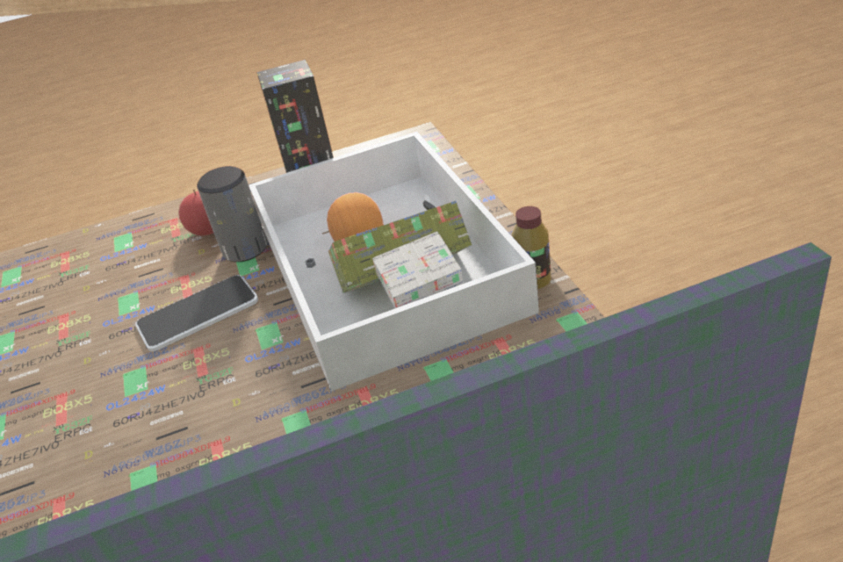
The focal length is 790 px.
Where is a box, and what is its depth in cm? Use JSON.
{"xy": [418, 270], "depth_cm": 90.6}
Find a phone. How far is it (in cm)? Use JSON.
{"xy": [195, 313], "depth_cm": 102.8}
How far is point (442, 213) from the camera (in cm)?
97.1
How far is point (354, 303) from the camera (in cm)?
100.3
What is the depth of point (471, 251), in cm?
105.2
